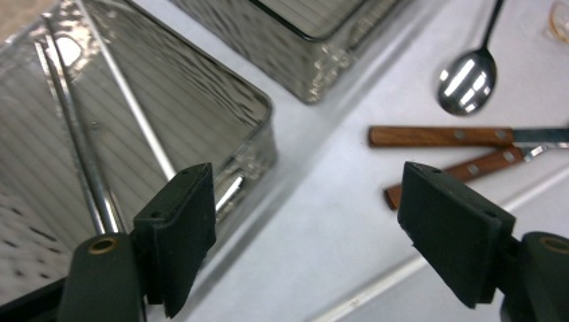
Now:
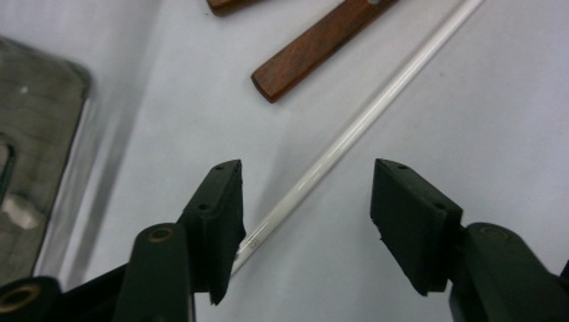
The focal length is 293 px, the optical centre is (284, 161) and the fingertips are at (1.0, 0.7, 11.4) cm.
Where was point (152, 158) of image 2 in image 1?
[297, 219]
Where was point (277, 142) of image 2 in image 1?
[387, 237]
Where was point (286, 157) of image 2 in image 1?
[391, 250]
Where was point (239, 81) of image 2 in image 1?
[372, 189]
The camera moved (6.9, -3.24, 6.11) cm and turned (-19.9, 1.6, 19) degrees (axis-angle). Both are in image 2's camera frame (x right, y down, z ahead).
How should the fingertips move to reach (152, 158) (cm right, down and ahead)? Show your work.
Same point in image 1: (297, 219)
Lens distortion: small
Corrected for the turn = (297, 219) rotated by (19.9, -1.6, -19) degrees = (290, 112)
Parallax in x = 290 − 152 = 138 px
Pixels from centre = 290 − 284 = 6 px
Depth = (focal length × move right − pixels from centre × move ahead) / parallax = (293 × 6.9 − 6 × 6.11) / 138 = (2021.7 − 36.66) / 138 = 1985.04 / 138 = 14.4 cm
Right of the camera = (x − centre x) × depth / focal length = (152 − 284) × 14.4 / 293 = -6.5 cm
Down from the camera = (y − centre y) × depth / focal length = (158 − 161) × 14.4 / 293 = -0.1 cm
Offset = (right, down, depth) − fingertips = (-6.5, -0.1, 14.4) − (1.0, 0.7, 11.4) = (-7.5, -0.8, 3.0) cm
Between the fingers? no
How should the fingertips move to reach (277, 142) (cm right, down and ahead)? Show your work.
Same point in image 1: (387, 237)
Lens distortion: small
Corrected for the turn = (387, 237) rotated by (19.9, -1.6, -19) degrees = (379, 100)
Parallax in x = 379 − 277 = 102 px
Pixels from centre = 379 − 284 = 95 px
Depth = (focal length × move right − pixels from centre × move ahead) / parallax = (293 × 6.9 − 95 × 6.11) / 102 = (2021.7 − 580.45) / 102 = 1441.25 / 102 = 14.1 cm
Right of the camera = (x − centre x) × depth / focal length = (277 − 284) × 14.1 / 293 = -0.3 cm
Down from the camera = (y − centre y) × depth / focal length = (142 − 161) × 14.1 / 293 = -0.9 cm
Offset = (right, down, depth) − fingertips = (-0.3, -0.9, 14.1) − (1.0, 0.7, 11.4) = (-1.3, -1.6, 2.7) cm
Between the fingers? no
